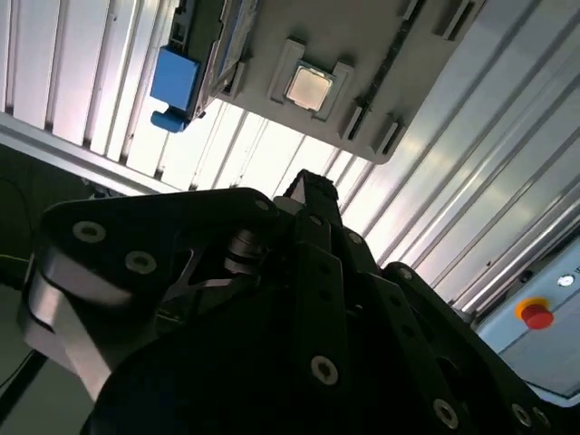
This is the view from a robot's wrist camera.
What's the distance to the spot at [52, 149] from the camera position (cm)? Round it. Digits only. 39
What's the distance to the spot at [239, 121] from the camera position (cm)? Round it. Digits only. 36
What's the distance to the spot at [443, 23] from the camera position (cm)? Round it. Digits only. 29
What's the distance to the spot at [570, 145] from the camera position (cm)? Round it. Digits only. 35
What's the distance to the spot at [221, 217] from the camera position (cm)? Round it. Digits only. 10
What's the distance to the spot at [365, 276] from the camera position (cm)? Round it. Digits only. 11
